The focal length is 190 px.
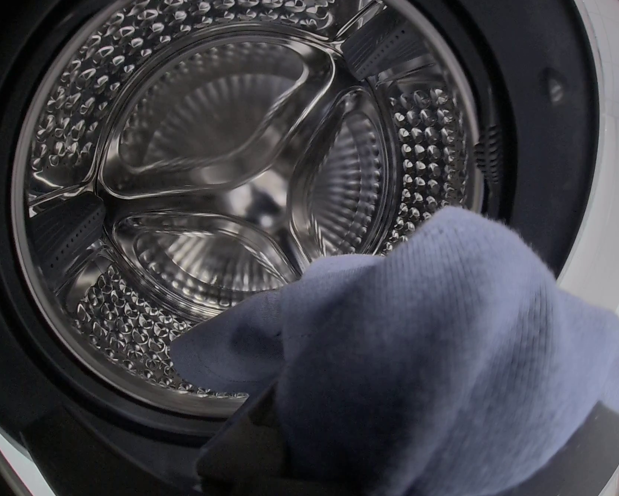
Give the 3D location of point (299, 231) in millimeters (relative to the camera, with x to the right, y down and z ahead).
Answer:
(-16, -27, 313)

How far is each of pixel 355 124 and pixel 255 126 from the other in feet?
0.550

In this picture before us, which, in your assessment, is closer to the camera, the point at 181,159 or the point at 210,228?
the point at 181,159

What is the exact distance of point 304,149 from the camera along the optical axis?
258 mm

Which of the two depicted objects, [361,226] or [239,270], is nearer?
[239,270]

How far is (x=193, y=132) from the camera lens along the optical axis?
0.203m

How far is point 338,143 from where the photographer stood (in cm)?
28.7

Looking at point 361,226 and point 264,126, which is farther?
point 361,226

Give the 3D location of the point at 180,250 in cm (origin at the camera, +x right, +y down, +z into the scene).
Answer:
(-19.9, 0.2, 26.9)

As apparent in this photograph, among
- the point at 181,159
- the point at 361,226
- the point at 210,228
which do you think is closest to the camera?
the point at 181,159

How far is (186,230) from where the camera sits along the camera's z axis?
26.6 centimetres

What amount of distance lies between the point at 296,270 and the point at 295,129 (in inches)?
8.89

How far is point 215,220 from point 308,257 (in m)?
0.162

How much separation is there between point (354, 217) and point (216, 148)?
26.2 cm

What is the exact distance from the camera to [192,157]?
222 mm

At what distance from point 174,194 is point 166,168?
37mm

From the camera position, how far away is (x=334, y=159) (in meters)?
0.295

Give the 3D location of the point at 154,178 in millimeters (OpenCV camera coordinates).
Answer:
(-214, -95, 219)

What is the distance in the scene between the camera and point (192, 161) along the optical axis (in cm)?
22.4

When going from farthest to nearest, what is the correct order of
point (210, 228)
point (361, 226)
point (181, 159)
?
point (361, 226), point (210, 228), point (181, 159)

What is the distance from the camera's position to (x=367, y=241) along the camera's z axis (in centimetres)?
38.0

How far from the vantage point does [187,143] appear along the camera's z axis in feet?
0.693

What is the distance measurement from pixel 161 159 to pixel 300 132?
0.193 meters
